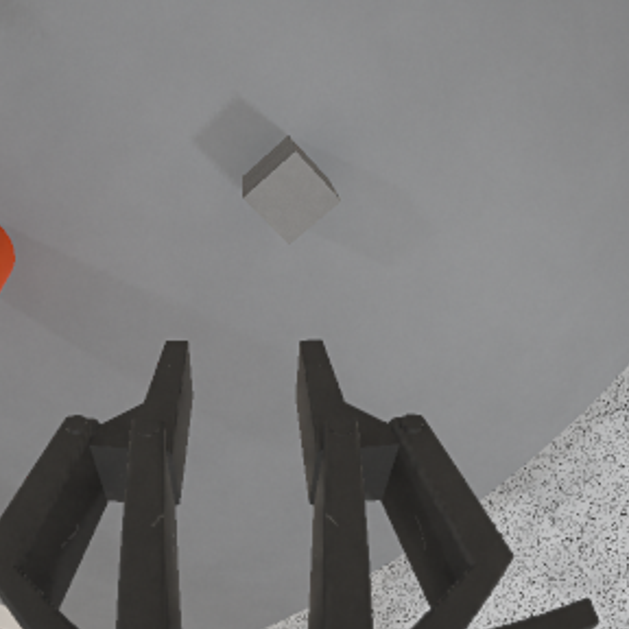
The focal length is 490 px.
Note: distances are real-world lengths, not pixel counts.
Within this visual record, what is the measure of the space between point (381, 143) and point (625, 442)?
48.3 cm

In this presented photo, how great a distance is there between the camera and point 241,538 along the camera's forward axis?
1.447 feet

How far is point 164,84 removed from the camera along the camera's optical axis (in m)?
0.21

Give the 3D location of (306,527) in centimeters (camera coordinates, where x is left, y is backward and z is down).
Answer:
(0.2, -44.1, 20.5)

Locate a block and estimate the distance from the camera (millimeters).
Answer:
(289, 191), 223 millimeters

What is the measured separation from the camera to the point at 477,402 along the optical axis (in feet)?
1.23

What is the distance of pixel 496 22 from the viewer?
220 mm

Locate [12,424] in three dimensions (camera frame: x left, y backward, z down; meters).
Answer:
(0.234, -0.330, 0.097)

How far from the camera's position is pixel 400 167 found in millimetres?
259

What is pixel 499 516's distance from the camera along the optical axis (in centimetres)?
59.1

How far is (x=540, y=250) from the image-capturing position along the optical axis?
30.4 centimetres

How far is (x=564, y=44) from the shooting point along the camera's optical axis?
0.757 ft

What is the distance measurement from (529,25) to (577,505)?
1.704ft
